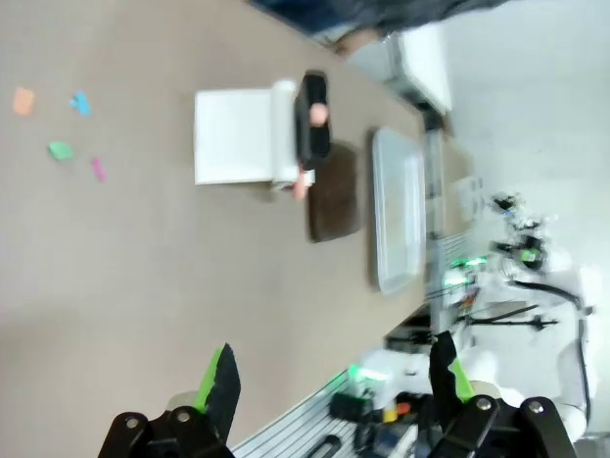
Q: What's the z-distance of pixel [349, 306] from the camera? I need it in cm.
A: About 65.7 cm.
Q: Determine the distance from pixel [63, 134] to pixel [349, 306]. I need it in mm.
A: About 550 mm.
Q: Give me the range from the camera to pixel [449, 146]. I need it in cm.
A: About 220.9 cm.
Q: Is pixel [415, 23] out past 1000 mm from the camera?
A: No.
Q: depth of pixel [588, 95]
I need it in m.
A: About 2.557 m.
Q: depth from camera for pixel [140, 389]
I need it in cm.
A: About 30.8 cm.
